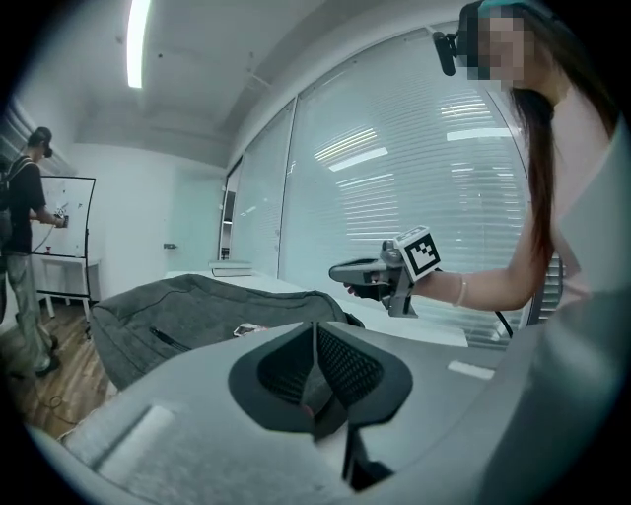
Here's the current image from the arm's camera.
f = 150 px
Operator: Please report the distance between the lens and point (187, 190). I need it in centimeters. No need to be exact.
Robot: ~192 cm
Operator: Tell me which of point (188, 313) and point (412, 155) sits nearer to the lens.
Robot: point (188, 313)
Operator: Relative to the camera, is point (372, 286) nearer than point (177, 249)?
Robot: yes
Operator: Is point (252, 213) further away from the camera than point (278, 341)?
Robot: yes
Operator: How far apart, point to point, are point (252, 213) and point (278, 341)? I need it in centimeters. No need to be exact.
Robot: ~134 cm
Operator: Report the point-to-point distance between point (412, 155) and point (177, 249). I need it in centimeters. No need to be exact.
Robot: ~293 cm
